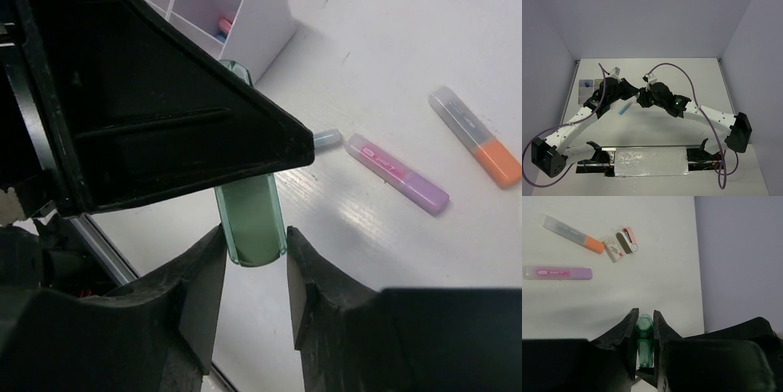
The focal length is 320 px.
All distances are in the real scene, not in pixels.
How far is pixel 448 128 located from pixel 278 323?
0.28 meters

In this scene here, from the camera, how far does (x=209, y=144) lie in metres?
0.11

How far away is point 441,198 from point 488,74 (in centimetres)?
14.6

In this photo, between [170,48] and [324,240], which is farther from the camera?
[324,240]

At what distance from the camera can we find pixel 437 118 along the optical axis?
33.8 cm

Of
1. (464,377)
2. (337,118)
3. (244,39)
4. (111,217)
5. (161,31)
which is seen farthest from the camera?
(111,217)

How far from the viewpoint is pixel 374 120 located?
36.0cm

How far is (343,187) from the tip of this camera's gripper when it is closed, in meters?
0.23

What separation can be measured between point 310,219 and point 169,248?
7.43 inches

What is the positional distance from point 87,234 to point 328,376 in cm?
47.5

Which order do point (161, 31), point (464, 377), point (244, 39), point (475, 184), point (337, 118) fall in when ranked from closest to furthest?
point (464, 377)
point (161, 31)
point (475, 184)
point (244, 39)
point (337, 118)

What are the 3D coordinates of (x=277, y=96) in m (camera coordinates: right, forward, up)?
(0.012, 0.406, 0.123)

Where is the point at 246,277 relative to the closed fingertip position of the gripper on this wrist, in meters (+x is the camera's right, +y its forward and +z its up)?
(-0.019, 0.224, -0.079)

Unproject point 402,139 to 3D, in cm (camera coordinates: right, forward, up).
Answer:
(14.6, 34.6, 5.9)

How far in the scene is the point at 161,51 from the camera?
98 mm

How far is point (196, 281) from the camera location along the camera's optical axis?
94 mm

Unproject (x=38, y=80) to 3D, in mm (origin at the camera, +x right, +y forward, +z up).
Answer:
(-60, 82, 29)

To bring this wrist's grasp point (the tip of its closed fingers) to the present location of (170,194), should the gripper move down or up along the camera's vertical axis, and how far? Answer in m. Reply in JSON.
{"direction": "up", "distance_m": 0.019}

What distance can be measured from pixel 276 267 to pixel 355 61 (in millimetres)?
260

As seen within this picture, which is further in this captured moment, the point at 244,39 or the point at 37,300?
the point at 244,39

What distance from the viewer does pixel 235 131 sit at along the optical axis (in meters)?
0.11

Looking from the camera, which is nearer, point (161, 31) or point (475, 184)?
point (161, 31)

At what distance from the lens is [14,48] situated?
80mm

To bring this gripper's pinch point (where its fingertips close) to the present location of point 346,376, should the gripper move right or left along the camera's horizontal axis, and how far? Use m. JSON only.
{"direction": "right", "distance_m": 0.019}

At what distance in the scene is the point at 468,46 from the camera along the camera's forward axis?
1.122 feet

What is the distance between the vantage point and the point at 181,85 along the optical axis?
0.335 ft
